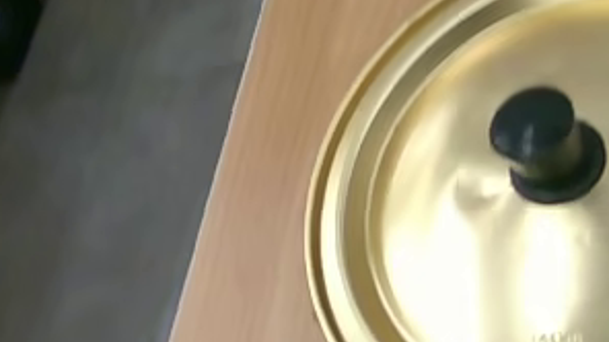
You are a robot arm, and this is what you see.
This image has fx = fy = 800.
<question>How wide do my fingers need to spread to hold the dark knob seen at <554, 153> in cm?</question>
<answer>Looks like 2.2 cm.</answer>
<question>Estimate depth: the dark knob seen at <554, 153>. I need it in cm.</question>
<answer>It's roughly 20.7 cm from the lens.</answer>
